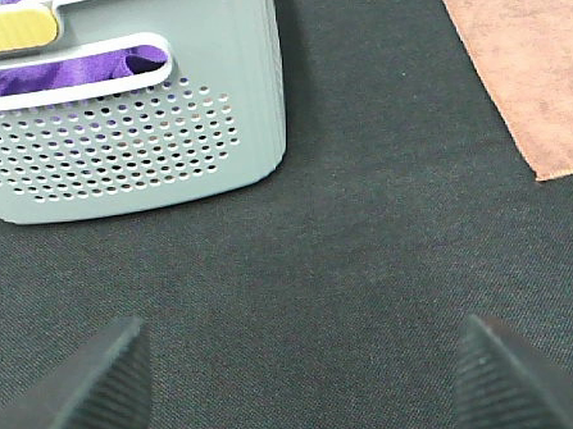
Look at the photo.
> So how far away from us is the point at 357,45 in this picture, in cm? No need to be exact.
The depth is 57 cm.
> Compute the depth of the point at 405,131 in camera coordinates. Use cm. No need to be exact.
Estimated at 50 cm.
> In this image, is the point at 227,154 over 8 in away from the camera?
yes
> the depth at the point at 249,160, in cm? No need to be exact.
The depth is 45 cm.
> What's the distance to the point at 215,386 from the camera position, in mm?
It's roughly 383 mm from the lens.
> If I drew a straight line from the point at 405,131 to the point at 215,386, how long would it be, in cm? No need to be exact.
About 25 cm, straight-line.
